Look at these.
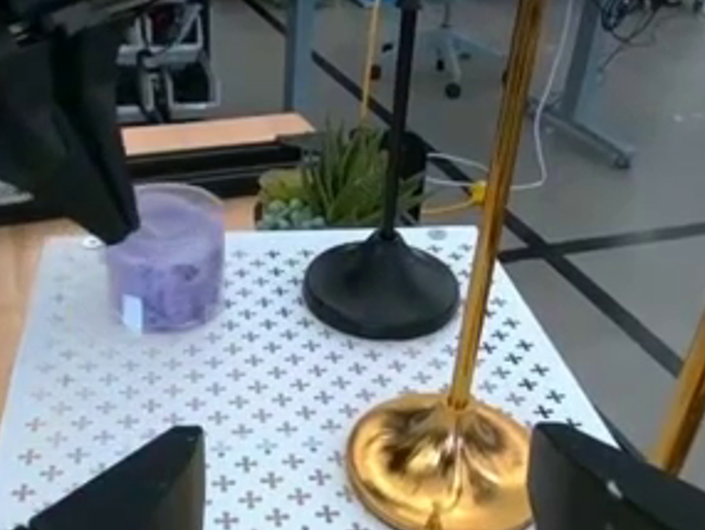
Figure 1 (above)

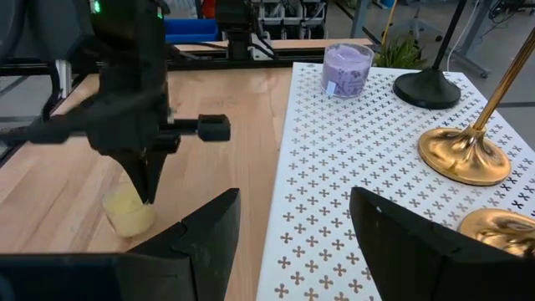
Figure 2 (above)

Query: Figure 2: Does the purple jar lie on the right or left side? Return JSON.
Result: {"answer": "right"}
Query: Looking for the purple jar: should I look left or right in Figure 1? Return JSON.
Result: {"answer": "left"}
